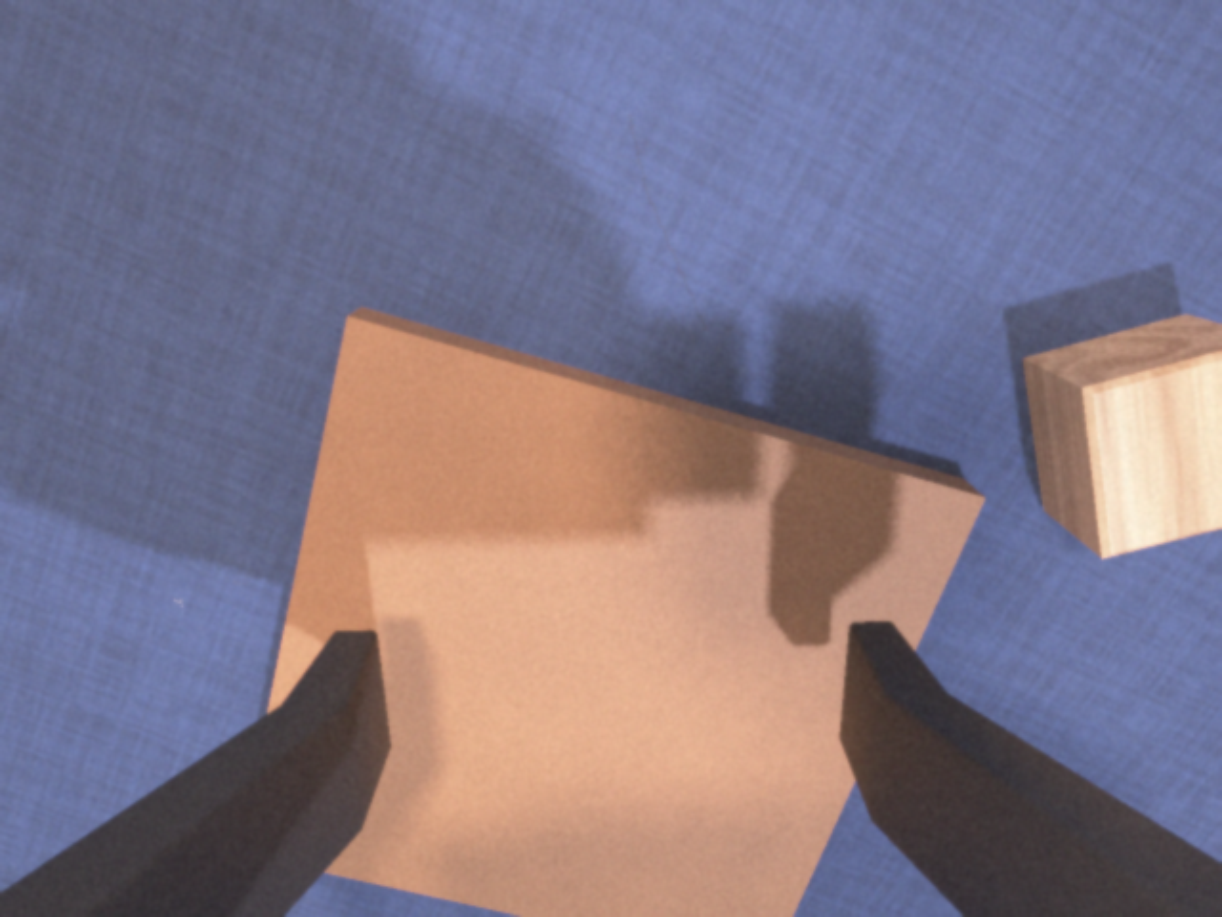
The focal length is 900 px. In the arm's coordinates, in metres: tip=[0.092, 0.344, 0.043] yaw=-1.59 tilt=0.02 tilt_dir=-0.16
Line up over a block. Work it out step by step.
Block: at (1131, 434)
Going straight down, the gripper lands at: (612, 626)
Error right in the picture ≈ 0.076 m
Error up in the picture ≈ 0.036 m
Picture right, in the arm's axes = (cos(yaw), sin(yaw)) = (cos(-1.59), sin(-1.59)) = (-0.019, -1.000)
Picture up, in the arm's axes = (-sin(yaw), cos(yaw)) = (1.000, -0.019)
Move = error right * picture right + error up * picture up = 0.076 * (-0.019, -1.000) + 0.036 * (1.000, -0.019) = (0.035, -0.077) m
Goal = tip + move = (0.092, 0.344) + (0.035, -0.077) = (0.127, 0.267) m
Length of the move = sqrt(0.035^2 + (-0.077)^2) = 0.085 m
Lined up before the move (within 0.02 m)? 0.085 >= 0.02, so no
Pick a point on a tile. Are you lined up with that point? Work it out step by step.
Tile: at (598, 625)
Going straight down, the gripper lands at: (612, 626)
Error right in the picture ≈ -0.002 m
Error up in the picture ≈ 0.000 m
Picture right, in the arm's axes = (cos(yaw), sin(yaw)) = (cos(-1.59), sin(-1.59)) = (-0.019, -1.000)
Picture up, in the arm's axes = (-sin(yaw), cos(yaw)) = (1.000, -0.019)
Move = error right * picture right + error up * picture up = -0.002 * (-0.019, -1.000) + 0.000 * (1.000, -0.019) = (0.000, 0.002) m
Goal = tip + move = (0.092, 0.344) + (0.000, 0.002) = (0.092, 0.346) m
Length of the move = sqrt(0.000^2 + 0.002^2) = 0.002 m
Lined up (within 0.02 m)? 0.002 < 0.02, so yes
